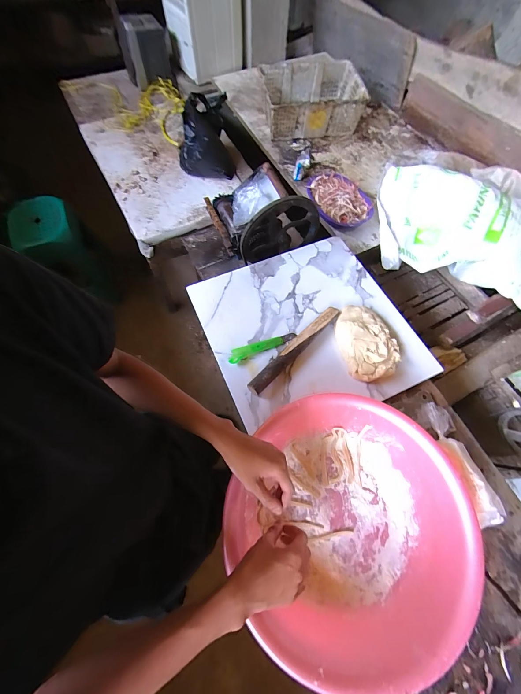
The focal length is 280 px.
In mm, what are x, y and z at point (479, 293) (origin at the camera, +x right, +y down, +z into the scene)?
(827, -202, 1072)

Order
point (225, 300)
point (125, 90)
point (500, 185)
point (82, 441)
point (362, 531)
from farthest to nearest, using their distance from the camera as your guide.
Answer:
point (125, 90) > point (500, 185) > point (225, 300) > point (362, 531) > point (82, 441)

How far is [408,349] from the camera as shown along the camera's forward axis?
2.326 feet

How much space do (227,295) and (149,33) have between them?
1698 millimetres

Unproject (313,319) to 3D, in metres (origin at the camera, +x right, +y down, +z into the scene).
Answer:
(0.136, -0.070, 0.734)

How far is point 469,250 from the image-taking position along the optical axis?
96.9cm

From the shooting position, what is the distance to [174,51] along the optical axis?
1.402m

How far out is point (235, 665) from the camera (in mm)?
1072

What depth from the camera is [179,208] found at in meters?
1.215

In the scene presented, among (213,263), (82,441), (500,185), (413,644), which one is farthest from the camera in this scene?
(500,185)

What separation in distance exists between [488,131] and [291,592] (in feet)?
6.062

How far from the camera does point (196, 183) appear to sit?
129.0 centimetres

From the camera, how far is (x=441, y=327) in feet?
3.879

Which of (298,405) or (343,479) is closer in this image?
(298,405)

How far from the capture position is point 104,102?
4.837ft

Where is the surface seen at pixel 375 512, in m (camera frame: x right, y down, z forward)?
(0.231, 0.333, 0.569)

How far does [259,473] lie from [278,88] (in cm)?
174.5

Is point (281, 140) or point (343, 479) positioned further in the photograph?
point (281, 140)

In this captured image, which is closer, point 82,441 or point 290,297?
point 82,441

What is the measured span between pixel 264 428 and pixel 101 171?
1.392 metres

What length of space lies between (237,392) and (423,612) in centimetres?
49.5

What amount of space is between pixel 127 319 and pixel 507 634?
71.64 inches

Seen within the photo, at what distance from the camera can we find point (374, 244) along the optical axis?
1.138 metres
